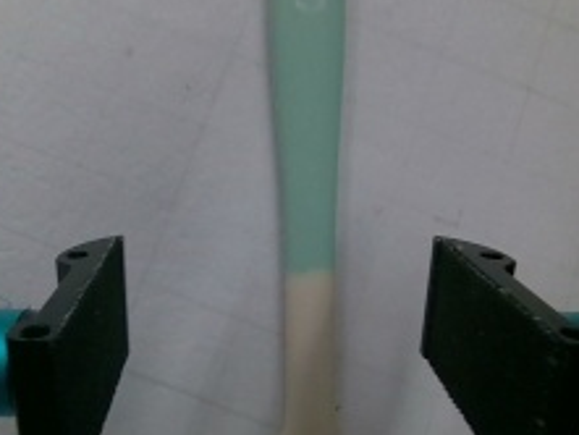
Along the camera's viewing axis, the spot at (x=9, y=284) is 120 millimetres out.
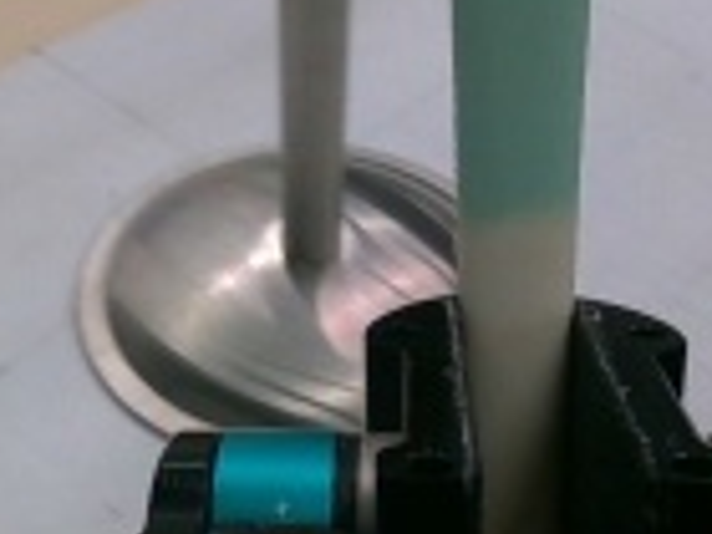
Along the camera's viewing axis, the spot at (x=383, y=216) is 381 millimetres out.
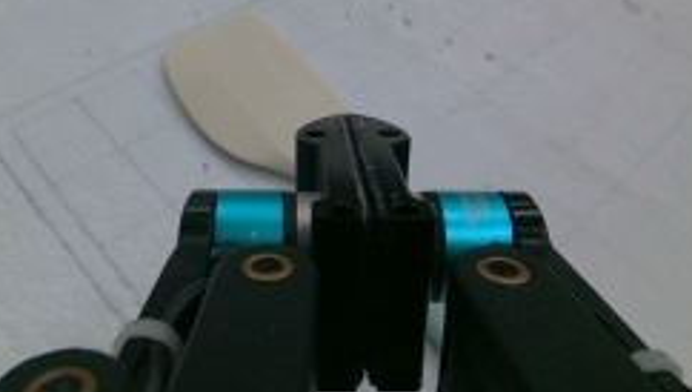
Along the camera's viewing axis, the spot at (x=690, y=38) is 234 millimetres out.
